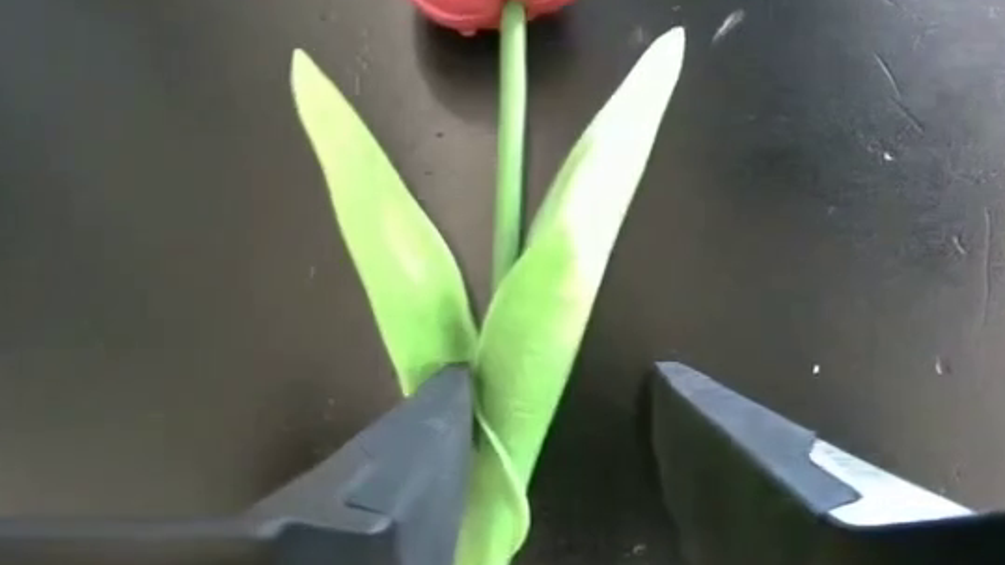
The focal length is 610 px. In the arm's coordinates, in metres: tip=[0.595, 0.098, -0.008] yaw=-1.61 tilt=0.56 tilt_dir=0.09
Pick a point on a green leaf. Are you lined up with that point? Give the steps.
Green leaf: pixel (506, 390)
Where the gripper would land: (577, 393)
Error right in the picture ≈ -0.011 m
Error up in the picture ≈ 0.000 m
Picture right, in the arm's axes = (cos(yaw), sin(yaw)) = (cos(-1.61), sin(-1.61)) = (-0.039, -0.999)
Picture up, in the arm's axes = (-sin(yaw), cos(yaw)) = (0.999, -0.039)
Move = error right × picture right + error up × picture up = -0.011 × (-0.039, -0.999) + 0.000 × (0.999, -0.039) = (0.000, 0.011) m
Goal = tip + move = (0.595, 0.098) + (0.000, 0.011) = (0.595, 0.109) m
Length of the move = √(0.000² + 0.011²) = 0.011 m
Lined up (within 0.02 m)? 0.011 < 0.02, so yes
